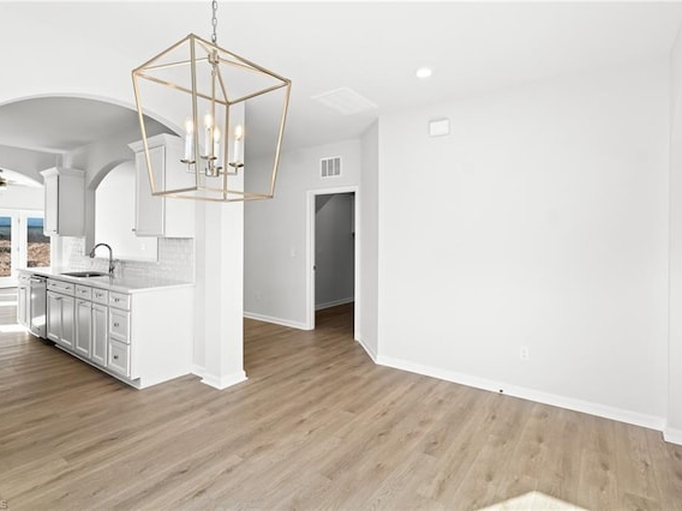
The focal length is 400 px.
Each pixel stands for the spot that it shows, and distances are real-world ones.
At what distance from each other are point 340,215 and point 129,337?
17.2 ft

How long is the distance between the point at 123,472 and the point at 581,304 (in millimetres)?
3507

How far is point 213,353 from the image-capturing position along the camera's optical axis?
12.4ft

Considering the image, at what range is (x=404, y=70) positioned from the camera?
3.28m

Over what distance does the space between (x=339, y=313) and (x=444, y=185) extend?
3932 millimetres

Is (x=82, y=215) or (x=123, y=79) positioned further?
(x=82, y=215)

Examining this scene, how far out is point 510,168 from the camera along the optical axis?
3.59 meters

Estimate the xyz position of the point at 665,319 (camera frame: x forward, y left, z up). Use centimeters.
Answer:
(297, -242, -48)

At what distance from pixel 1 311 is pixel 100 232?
3.20 meters

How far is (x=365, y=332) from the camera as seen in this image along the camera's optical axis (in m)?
5.13

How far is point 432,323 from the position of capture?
13.3 ft

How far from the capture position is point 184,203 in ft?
13.0

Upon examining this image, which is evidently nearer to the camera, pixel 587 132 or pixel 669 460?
pixel 669 460

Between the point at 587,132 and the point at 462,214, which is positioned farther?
the point at 462,214

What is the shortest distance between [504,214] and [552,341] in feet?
3.86

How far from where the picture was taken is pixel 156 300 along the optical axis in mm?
3744

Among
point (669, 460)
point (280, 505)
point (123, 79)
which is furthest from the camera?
point (123, 79)

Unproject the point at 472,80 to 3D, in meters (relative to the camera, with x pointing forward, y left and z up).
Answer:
(3.45, -1.14, 1.52)

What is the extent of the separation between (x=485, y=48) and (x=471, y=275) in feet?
6.37

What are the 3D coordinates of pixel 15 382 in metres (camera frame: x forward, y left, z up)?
(3.73, 3.07, -1.19)

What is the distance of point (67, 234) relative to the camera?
224 inches

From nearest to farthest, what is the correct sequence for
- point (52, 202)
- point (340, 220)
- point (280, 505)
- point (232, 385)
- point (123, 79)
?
1. point (280, 505)
2. point (123, 79)
3. point (232, 385)
4. point (52, 202)
5. point (340, 220)

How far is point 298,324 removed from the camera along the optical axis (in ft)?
20.0
